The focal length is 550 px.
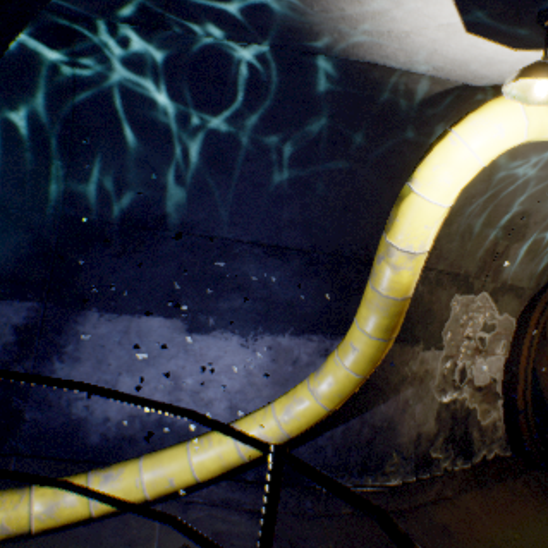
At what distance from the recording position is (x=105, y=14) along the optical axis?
4.43 metres

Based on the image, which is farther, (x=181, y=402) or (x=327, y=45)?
(x=181, y=402)

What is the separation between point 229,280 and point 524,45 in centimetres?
385

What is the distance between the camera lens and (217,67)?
498cm

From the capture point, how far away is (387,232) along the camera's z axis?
4.53m

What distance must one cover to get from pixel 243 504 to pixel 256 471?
334 millimetres

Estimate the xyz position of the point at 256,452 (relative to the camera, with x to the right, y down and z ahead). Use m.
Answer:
(-0.12, 1.73, 5.66)

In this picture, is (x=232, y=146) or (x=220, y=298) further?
(x=220, y=298)

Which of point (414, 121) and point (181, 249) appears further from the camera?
point (181, 249)

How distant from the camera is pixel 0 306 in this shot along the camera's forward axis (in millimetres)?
6284

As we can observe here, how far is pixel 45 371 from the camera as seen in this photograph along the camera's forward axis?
6.38m

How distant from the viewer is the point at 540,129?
397cm

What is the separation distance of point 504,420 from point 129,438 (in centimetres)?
509

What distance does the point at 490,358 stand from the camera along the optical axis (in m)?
7.42

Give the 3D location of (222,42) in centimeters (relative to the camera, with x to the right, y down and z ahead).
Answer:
(-41, -198, 467)

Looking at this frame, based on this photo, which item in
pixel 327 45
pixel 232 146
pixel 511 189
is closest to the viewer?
pixel 327 45

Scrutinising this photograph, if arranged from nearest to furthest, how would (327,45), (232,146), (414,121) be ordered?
(327,45), (414,121), (232,146)

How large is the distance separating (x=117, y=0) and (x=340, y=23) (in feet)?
5.43

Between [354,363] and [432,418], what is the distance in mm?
2185

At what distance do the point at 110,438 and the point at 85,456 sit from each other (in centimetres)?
30

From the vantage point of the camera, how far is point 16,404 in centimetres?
638

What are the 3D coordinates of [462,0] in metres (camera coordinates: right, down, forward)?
(1.15, -1.67, 3.09)

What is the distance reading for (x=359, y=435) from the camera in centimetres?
626
